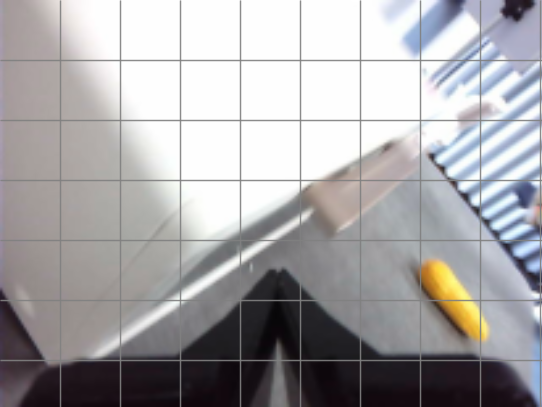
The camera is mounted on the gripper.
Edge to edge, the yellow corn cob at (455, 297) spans 0.047 m.
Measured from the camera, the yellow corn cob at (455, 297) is 0.550 m away.
